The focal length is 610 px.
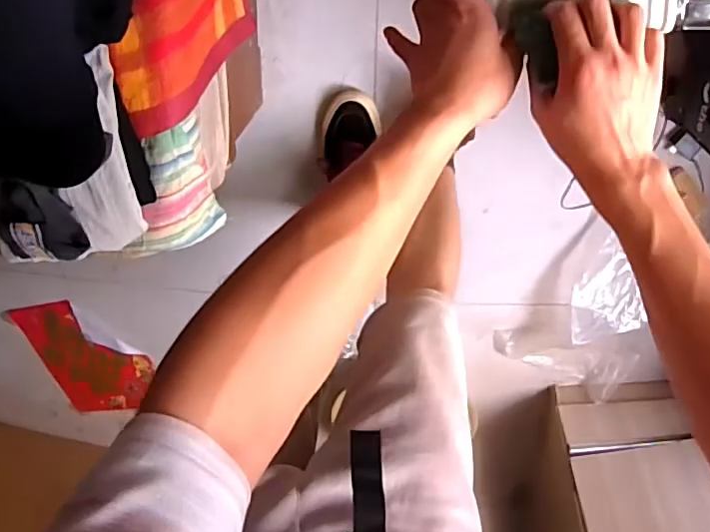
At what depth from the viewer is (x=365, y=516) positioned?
52.1 cm

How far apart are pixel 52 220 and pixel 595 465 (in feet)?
3.890

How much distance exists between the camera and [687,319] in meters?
0.348

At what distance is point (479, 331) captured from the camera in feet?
4.641

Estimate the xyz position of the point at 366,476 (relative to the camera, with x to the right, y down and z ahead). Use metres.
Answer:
(0.005, 0.202, 0.565)

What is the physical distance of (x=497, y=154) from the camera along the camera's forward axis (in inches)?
45.76

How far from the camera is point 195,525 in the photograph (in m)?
0.239

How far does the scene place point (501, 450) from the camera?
5.061 feet

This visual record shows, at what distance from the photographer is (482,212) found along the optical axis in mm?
1247

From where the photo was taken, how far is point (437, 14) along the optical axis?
413 mm

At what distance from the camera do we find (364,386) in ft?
2.297

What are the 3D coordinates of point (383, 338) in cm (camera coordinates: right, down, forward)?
(3.4, 9.1, 76.7)

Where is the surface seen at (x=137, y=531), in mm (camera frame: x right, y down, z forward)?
(-93, 110, 225)
